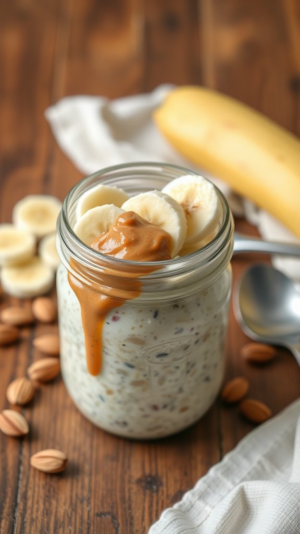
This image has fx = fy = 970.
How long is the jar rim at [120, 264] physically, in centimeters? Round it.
9
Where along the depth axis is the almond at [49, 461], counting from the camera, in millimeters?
521
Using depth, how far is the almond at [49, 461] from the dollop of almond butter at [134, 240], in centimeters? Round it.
14
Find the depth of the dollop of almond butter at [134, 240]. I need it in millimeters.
460
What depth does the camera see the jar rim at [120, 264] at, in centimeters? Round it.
45
